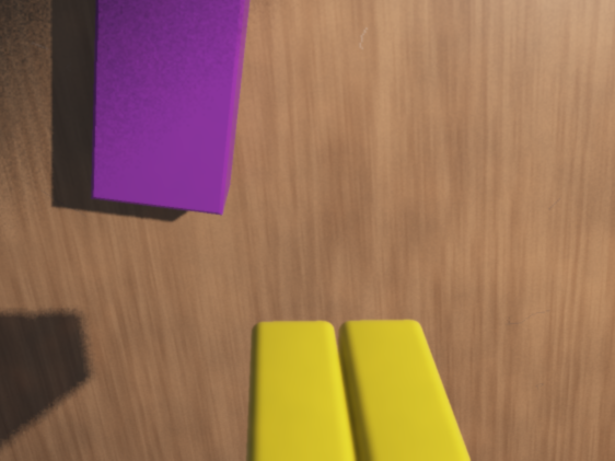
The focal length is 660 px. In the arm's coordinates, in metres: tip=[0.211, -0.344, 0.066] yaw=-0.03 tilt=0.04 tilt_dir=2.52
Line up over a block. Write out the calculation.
Block: at (166, 84)
Where the gripper would land: (314, 160)
Offset right in the picture ~ -0.042 m
Offset up in the picture ~ 0.032 m
Picture right, in the arm's axes = (cos(yaw), sin(yaw)) = (cos(-0.03), sin(-0.03)) = (1.000, -0.030)
Picture up, in the arm's axes = (-sin(yaw), cos(yaw)) = (0.030, 1.000)
Move = offset right * picture right + offset up * picture up = -0.042 * (1.000, -0.030) + 0.032 * (0.030, 1.000) = (-0.041, 0.033) m
New position = tip + move = (0.211, -0.344) + (-0.041, 0.033) = (0.170, -0.311) m
Distance to move = sqrt((-0.041)**2 + 0.033**2) = 0.053 m
Lined up already (within 0.02 m)? 0.053 >= 0.02, so no
